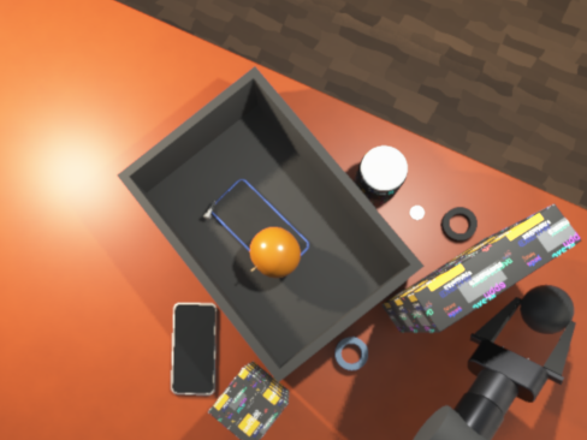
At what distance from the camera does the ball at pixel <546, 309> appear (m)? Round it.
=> 0.92m
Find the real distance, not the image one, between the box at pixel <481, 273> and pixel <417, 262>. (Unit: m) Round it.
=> 0.17m
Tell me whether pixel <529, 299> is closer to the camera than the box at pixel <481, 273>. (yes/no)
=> No
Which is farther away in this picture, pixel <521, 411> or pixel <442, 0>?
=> Pixel <442, 0>
